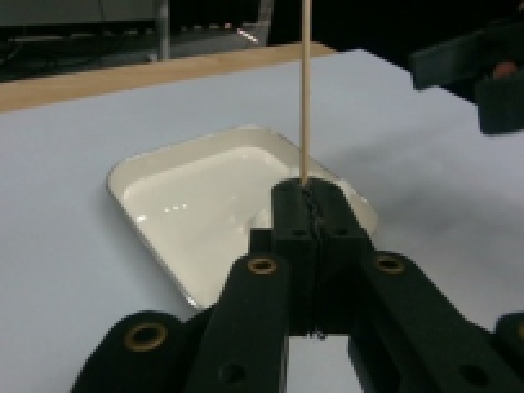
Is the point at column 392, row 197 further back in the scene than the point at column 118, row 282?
Yes
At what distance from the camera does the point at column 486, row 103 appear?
Approx. 0.139 m
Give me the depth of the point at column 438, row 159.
Approx. 0.360 m
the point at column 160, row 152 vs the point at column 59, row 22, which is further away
The point at column 59, row 22
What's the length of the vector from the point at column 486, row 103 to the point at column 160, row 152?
Approx. 0.212 m
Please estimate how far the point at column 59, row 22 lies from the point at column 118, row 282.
Approx. 1.664 m
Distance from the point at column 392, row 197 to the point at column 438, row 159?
Approx. 0.099 m
